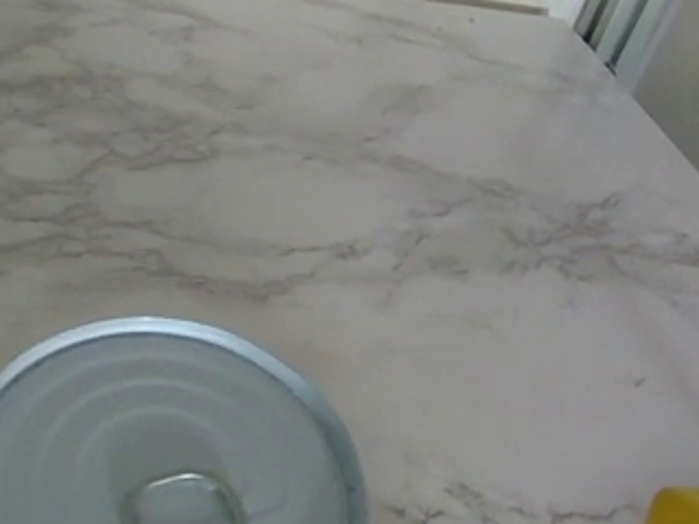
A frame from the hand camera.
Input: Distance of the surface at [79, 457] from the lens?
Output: 15.1 cm or so.
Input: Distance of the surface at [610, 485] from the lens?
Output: 27.0 cm or so.
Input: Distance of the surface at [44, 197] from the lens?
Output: 29.2 cm or so.
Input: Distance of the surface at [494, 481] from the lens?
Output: 25.8 cm or so.
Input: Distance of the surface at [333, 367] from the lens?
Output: 27.2 cm or so.
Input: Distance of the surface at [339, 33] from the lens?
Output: 45.3 cm or so.
